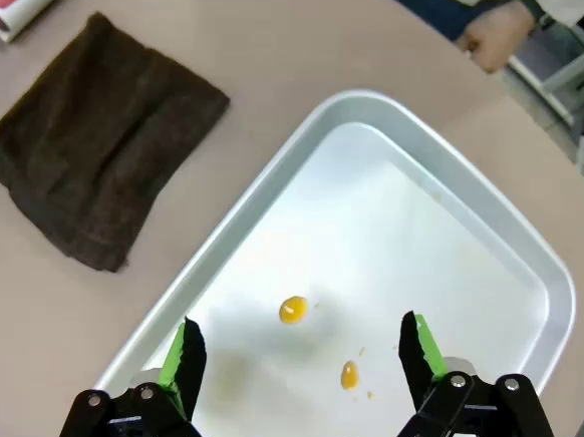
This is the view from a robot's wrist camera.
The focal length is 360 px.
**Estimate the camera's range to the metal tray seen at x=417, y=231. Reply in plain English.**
The metal tray seen at x=417, y=231 has a depth from the camera of 10.6 inches.

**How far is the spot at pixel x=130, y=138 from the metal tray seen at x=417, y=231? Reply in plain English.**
distance from the spot at pixel x=130, y=138 to the metal tray seen at x=417, y=231 is roughly 8.8 inches

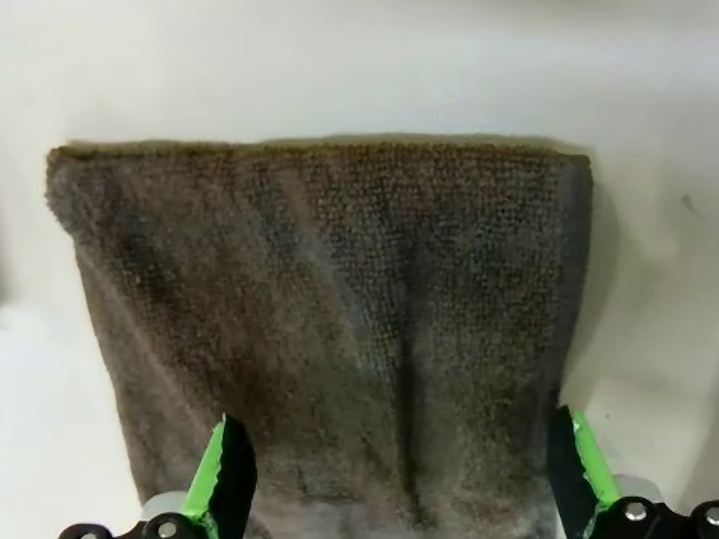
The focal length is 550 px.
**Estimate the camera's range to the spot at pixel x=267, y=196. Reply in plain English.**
The spot at pixel x=267, y=196 has a depth from the camera of 5.4 inches.

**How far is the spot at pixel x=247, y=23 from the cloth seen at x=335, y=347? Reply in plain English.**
distance from the spot at pixel x=247, y=23 to the cloth seen at x=335, y=347 is roughly 3.5 inches

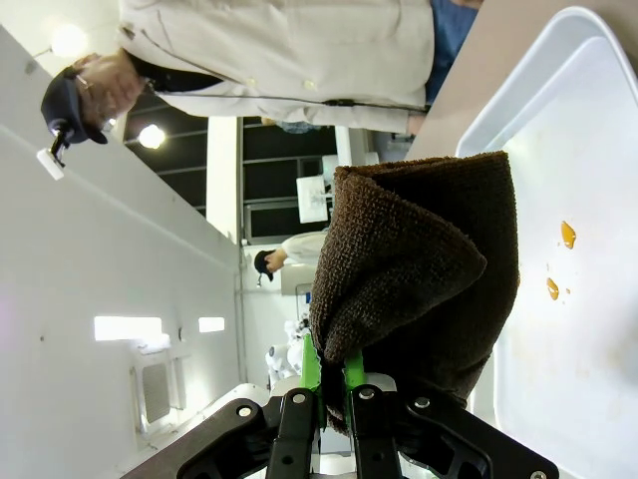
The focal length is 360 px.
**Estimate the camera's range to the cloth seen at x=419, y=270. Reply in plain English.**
The cloth seen at x=419, y=270 has a depth from the camera of 4.1 inches.

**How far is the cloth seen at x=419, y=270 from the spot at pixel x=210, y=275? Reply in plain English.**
distance from the cloth seen at x=419, y=270 to the spot at pixel x=210, y=275 is roughly 180.1 inches

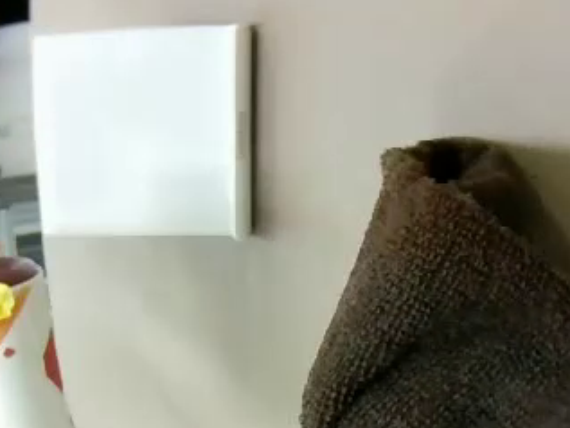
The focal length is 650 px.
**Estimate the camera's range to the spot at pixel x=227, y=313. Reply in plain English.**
The spot at pixel x=227, y=313 has a depth from the camera of 14.8 inches.

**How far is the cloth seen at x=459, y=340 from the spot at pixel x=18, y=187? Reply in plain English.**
distance from the cloth seen at x=459, y=340 to the spot at pixel x=18, y=187 is roughly 98.5 inches

